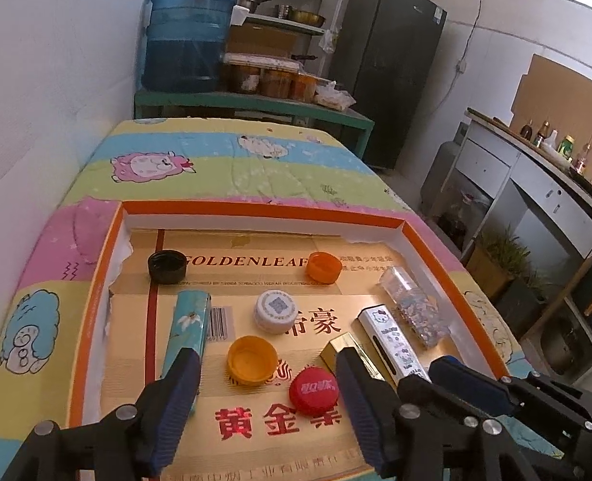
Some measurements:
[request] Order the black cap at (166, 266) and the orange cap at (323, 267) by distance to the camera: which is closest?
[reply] black cap
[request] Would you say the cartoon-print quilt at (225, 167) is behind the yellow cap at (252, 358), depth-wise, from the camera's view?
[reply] Yes
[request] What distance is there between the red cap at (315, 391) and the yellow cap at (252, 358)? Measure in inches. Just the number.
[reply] 1.7
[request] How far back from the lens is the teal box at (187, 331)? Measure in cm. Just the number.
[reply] 16.4
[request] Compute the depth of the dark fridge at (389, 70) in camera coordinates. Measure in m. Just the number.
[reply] 1.739
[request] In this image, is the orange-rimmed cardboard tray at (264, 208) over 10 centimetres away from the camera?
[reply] Yes
